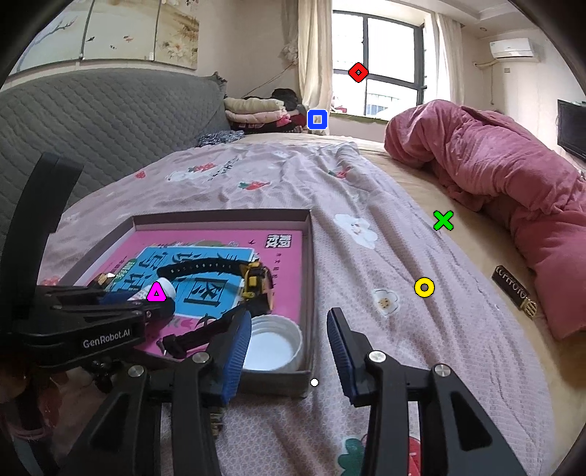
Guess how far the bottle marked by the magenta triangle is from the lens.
170 millimeters
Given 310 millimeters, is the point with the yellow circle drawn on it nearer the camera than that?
Yes
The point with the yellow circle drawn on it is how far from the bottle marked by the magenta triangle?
269 millimeters
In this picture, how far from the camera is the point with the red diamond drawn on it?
2418 millimeters
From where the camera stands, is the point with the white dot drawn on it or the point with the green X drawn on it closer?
The point with the white dot drawn on it
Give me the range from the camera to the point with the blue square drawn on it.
2167 millimeters
